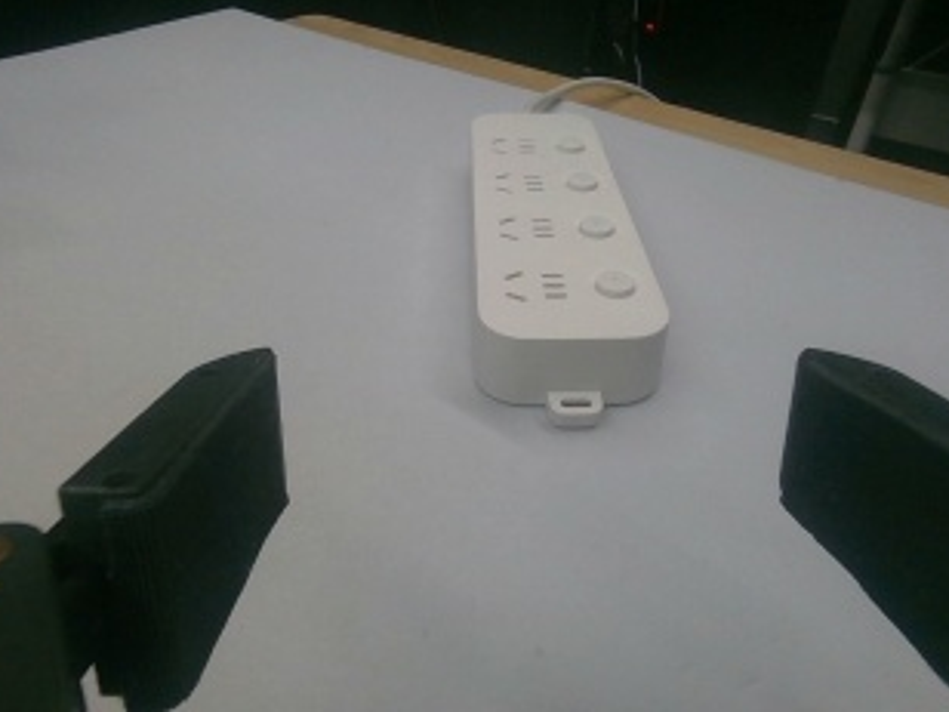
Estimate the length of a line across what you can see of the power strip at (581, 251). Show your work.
Actual size ≈ 6.8 cm
Endpoints: (472, 251), (645, 251)
Apparent size = 645 − 472 = 173 px
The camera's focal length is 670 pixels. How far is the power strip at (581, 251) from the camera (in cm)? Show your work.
Distance from the camera = focal length × actual size / apparent size = 670 × 6.8 / 173 = 26.3 cm
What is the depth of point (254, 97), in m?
0.488
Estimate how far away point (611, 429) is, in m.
0.232
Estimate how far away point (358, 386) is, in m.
0.247
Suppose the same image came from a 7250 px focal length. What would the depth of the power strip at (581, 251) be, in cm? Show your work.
Distance from the camera = focal length × actual size / apparent size = 7250 × 6.8 / 173 = 285.0 cm
